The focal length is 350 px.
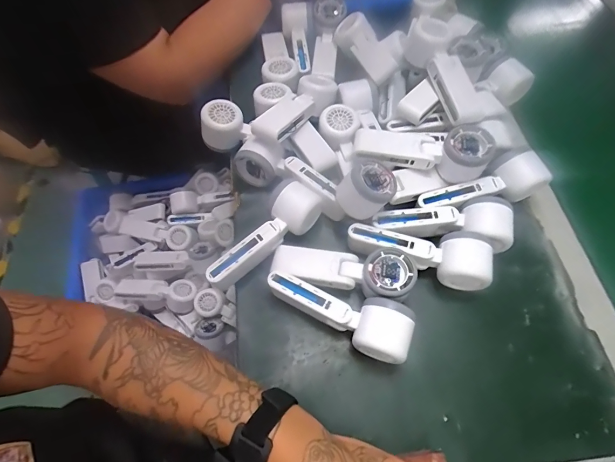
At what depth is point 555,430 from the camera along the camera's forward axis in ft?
1.154

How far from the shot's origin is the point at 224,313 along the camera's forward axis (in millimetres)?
694

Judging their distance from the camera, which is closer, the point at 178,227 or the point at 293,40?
the point at 293,40

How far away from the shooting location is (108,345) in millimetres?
319

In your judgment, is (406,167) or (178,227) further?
(178,227)

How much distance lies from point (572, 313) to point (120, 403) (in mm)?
482

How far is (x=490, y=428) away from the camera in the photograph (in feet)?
1.172

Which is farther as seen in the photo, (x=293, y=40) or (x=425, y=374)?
(x=293, y=40)

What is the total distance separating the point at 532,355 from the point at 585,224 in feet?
1.695

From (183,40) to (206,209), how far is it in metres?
0.342

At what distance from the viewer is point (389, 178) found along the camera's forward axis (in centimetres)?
41.1

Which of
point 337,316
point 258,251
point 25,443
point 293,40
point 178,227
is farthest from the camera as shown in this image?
point 178,227

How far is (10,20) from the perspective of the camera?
1.574 ft

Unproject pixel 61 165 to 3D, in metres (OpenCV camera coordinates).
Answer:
(-0.916, -0.242, 1.303)

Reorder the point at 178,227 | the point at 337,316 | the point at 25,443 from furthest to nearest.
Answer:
1. the point at 178,227
2. the point at 337,316
3. the point at 25,443

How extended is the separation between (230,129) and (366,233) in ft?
0.757

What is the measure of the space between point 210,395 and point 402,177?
32.4 cm

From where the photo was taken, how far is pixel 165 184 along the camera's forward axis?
0.823 metres

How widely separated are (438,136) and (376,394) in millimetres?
334

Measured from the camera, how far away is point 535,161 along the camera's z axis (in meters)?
0.423

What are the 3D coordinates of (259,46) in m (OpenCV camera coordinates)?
(-0.076, -0.295, 0.560)

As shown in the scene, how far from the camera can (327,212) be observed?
45.1 cm

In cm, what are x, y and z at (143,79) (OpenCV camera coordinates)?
(-25.0, -23.1, 53.4)
